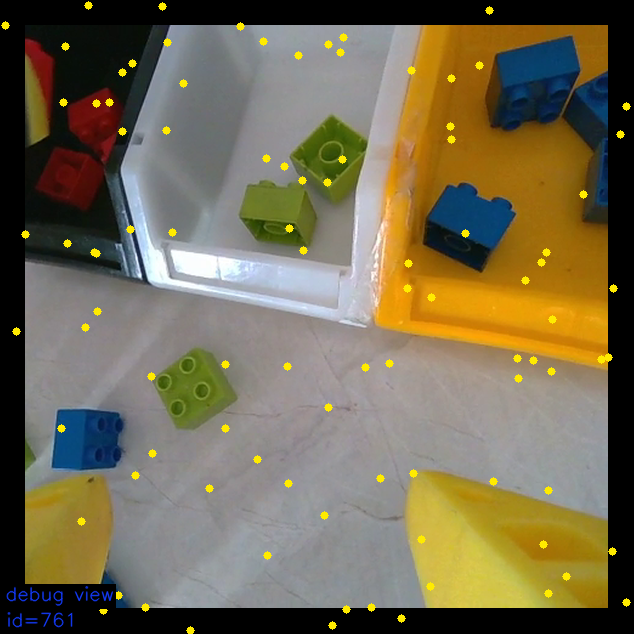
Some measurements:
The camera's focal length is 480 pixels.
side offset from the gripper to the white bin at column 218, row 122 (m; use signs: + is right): -0.020
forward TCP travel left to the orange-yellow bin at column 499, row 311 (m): 0.102
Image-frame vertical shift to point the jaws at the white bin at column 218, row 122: up
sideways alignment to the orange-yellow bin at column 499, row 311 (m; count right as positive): 0.097
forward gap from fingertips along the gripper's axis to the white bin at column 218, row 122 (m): 0.227
